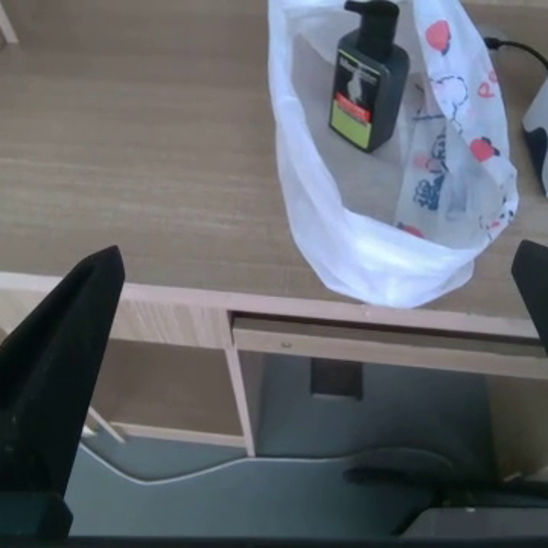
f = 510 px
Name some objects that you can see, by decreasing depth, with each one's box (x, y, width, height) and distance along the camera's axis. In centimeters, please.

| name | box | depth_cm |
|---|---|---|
| white plastic bag | [268, 0, 250, 307] | 45.9 |
| black pump bottle | [329, 0, 80, 152] | 44.3 |

